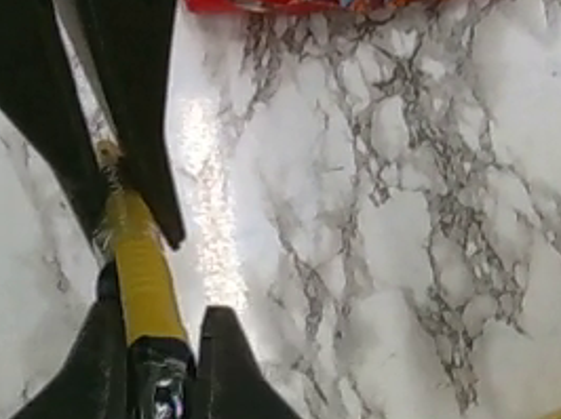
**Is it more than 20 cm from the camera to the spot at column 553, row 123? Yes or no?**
yes

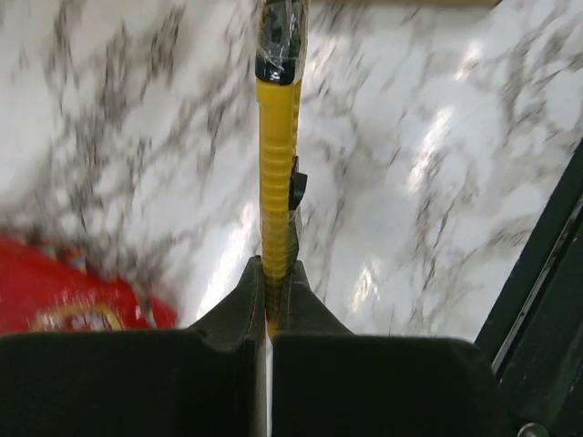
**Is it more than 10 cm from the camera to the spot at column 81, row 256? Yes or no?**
yes

